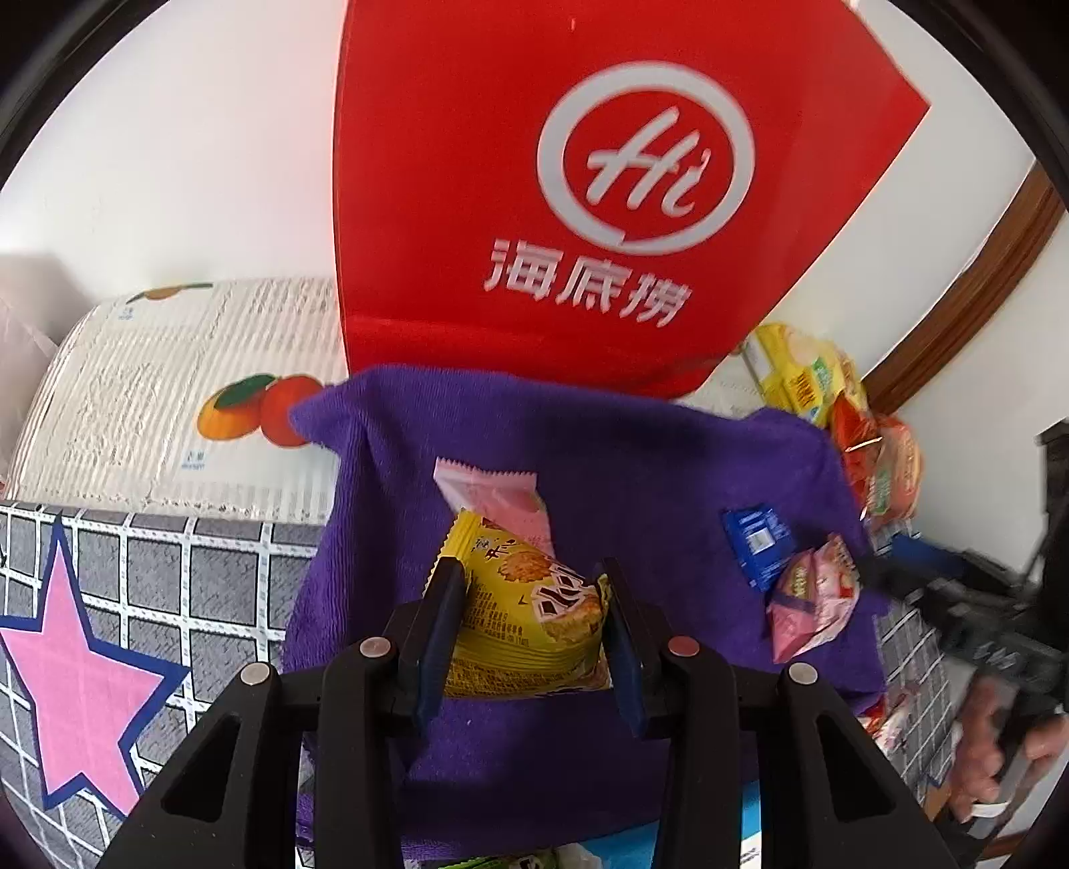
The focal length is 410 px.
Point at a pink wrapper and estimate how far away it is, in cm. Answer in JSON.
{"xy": [494, 492], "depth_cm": 19.1}
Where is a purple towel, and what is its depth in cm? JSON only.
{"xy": [601, 455], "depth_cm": 22.2}
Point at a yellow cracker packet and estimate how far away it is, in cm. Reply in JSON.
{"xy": [528, 622], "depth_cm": 9.7}
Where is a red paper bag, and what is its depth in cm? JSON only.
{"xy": [588, 181], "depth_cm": 12.2}
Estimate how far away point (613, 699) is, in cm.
16.8
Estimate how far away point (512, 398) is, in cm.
19.8
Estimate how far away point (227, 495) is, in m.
0.164
